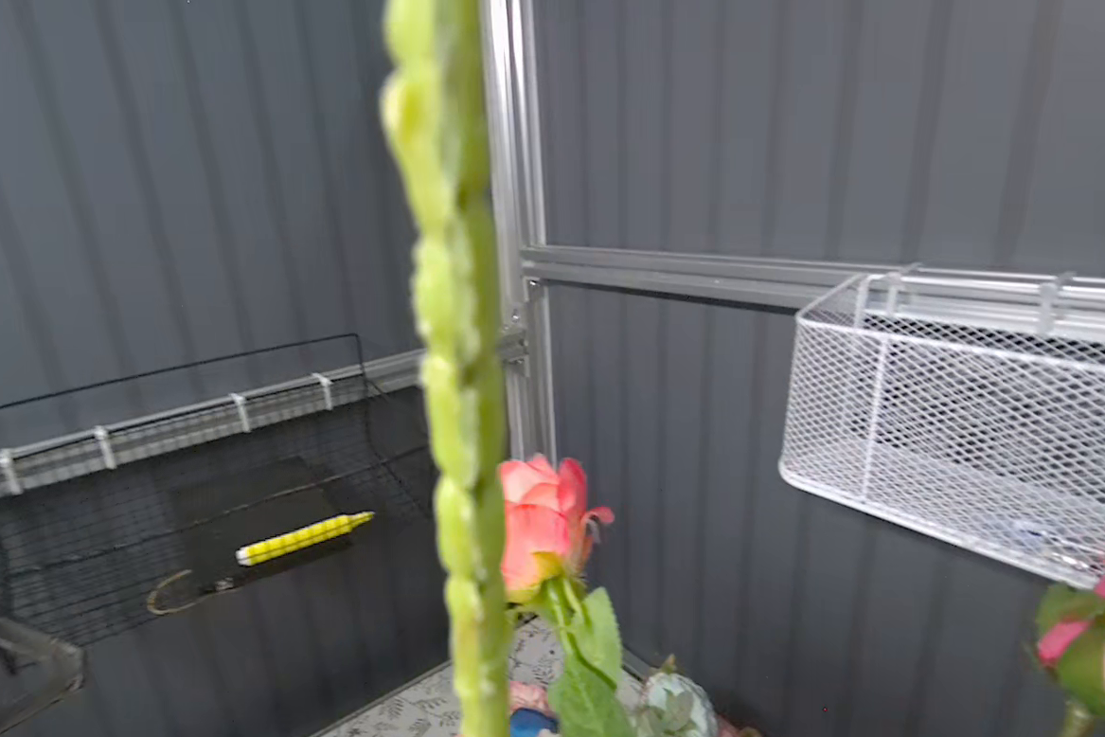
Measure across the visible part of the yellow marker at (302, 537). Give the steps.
Actual span ≈ 12.4 cm
Edge pixels: (237, 559), (373, 514)
Apparent span = √((373 - 237)² + (559 - 514)²) = 143 px
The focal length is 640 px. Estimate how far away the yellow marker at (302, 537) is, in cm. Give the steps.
Distance from the camera = focal length × actual span / apparent span = 640 × 12.4 / 143 = 55.5 cm
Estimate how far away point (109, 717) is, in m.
0.67
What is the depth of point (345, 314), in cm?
70.0
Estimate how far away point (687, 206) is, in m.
0.59
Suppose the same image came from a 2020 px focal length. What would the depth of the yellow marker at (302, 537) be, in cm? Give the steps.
Distance from the camera = focal length × actual span / apparent span = 2020 × 12.4 / 143 = 175.2 cm
